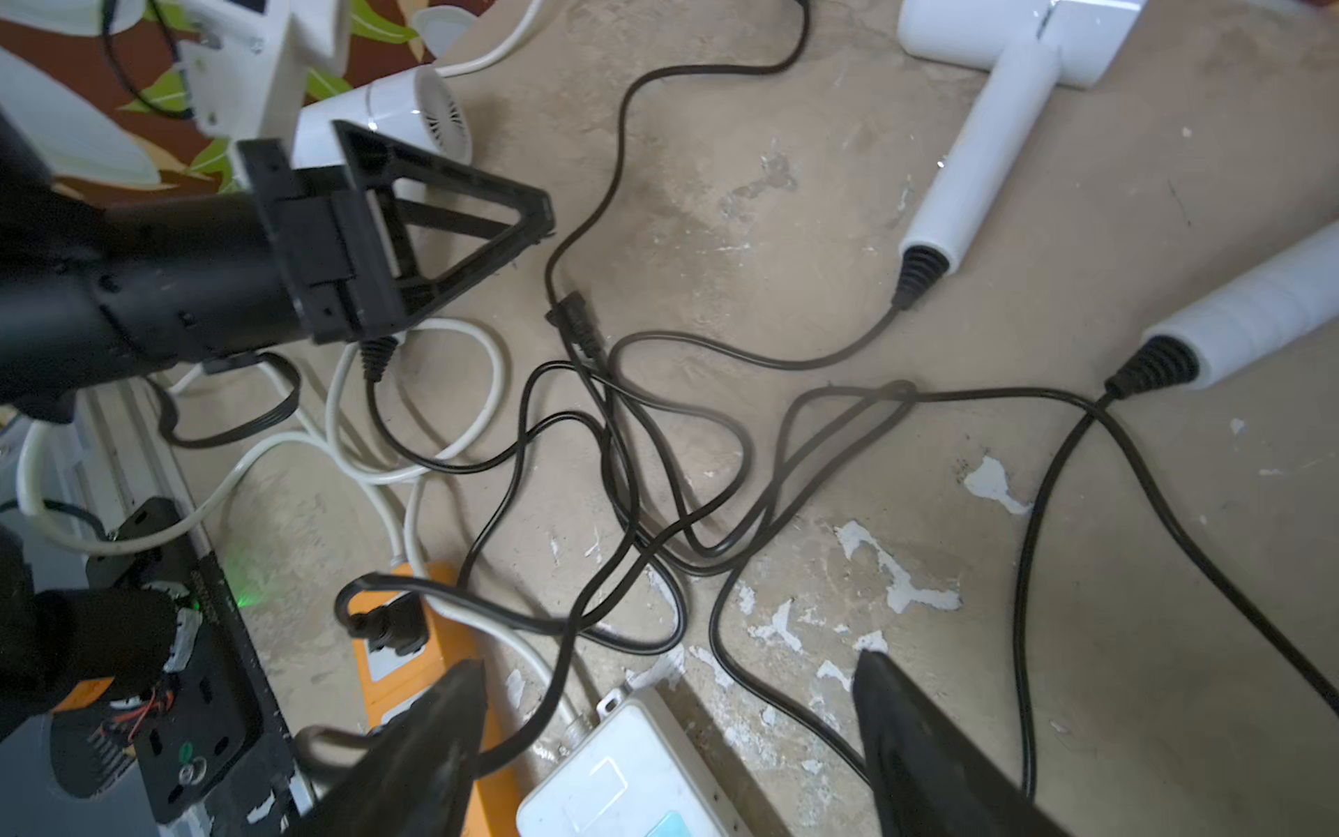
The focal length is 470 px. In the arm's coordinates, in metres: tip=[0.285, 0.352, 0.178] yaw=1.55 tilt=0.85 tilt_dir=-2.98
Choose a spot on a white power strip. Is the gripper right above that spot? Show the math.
White power strip: at (634, 786)
Where the gripper would land: (731, 639)
Gap right in the picture ≈ -0.043 m
Gap up in the picture ≈ -0.055 m
Picture right, in the arm's axes = (cos(yaw), sin(yaw)) = (cos(1.55), sin(1.55)) = (0.021, 1.000)
Picture up, in the arm's axes = (-sin(yaw), cos(yaw)) = (-1.000, 0.021)
Move = gap right * picture right + gap up * picture up = -0.043 * (0.021, 1.000) + (-0.055) * (-1.000, 0.021) = (0.054, -0.044) m
New position = tip + move = (0.285, 0.352) + (0.054, -0.044) = (0.339, 0.308) m
Distance to move = sqrt(0.054^2 + (-0.044)^2) = 0.070 m
Lined up (within 0.02 m)? 0.070 >= 0.02, so no
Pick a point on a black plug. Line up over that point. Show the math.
Black plug: at (392, 626)
Where the gripper would land: (731, 639)
Gap right in the picture ≈ -0.167 m
Gap up in the picture ≈ 0.006 m
Picture right, in the arm's axes = (cos(yaw), sin(yaw)) = (cos(1.55), sin(1.55)) = (0.021, 1.000)
Picture up, in the arm's axes = (-sin(yaw), cos(yaw)) = (-1.000, 0.021)
Move = gap right * picture right + gap up * picture up = -0.167 * (0.021, 1.000) + 0.006 * (-1.000, 0.021) = (-0.010, -0.167) m
New position = tip + move = (0.285, 0.352) + (-0.010, -0.167) = (0.275, 0.185) m
Distance to move = sqrt((-0.010)^2 + (-0.167)^2) = 0.167 m
Already lined up (within 0.02 m)? 0.167 >= 0.02, so no
